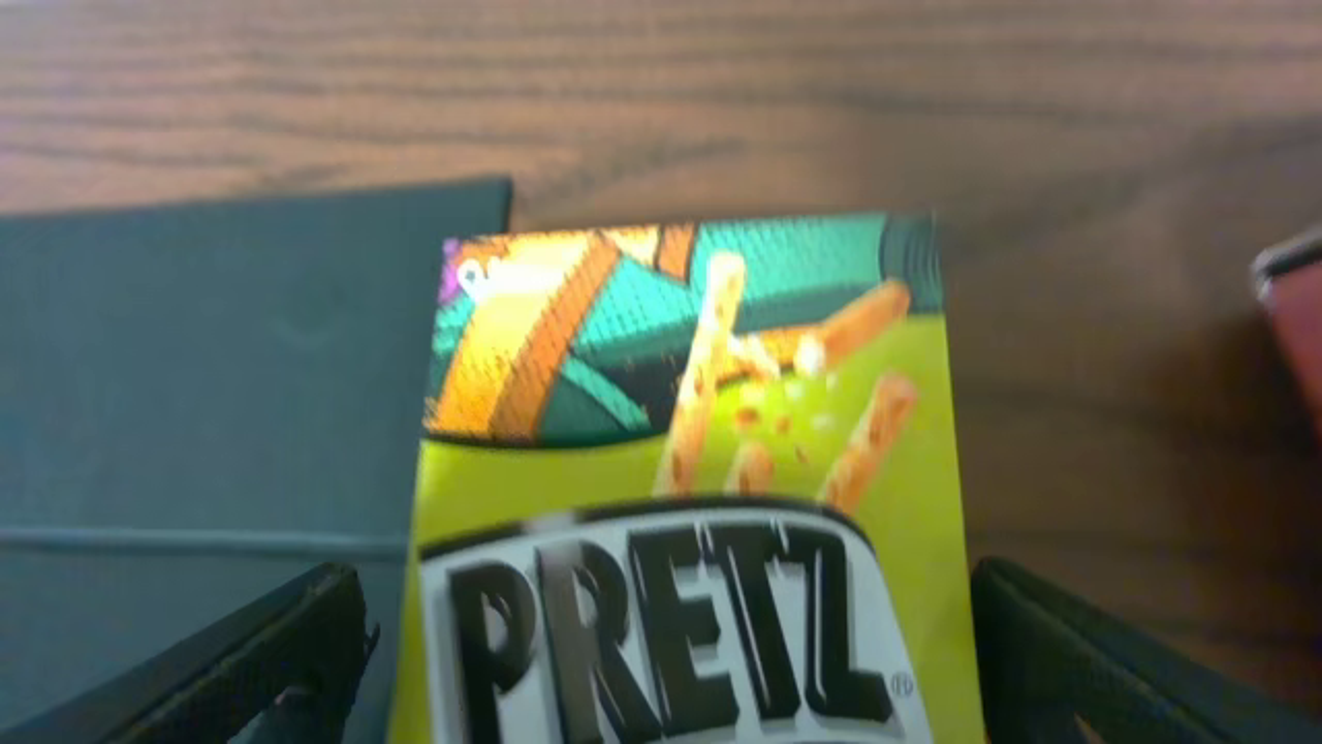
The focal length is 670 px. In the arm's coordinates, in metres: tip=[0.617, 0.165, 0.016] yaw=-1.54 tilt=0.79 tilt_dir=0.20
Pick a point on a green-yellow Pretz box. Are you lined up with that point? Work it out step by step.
Green-yellow Pretz box: at (690, 569)
Spot straight below the gripper: (653, 614)
Offset right in the picture ≈ 0.006 m
Offset up in the picture ≈ 0.006 m
Picture right, in the arm's axes = (cos(yaw), sin(yaw)) = (cos(-1.54), sin(-1.54)) = (0.031, -1.000)
Picture up, in the arm's axes = (-sin(yaw), cos(yaw)) = (1.000, 0.031)
Move = offset right · picture right + offset up · picture up = 0.006 · (0.031, -1.000) + 0.006 · (1.000, 0.031) = (0.006, -0.006) m
New position = tip + move = (0.617, 0.165) + (0.006, -0.006) = (0.623, 0.159) m
Distance to move = √(0.006² + (-0.006)²) = 0.008 m
Lined up (within 0.02 m)? 0.008 < 0.02, so yes
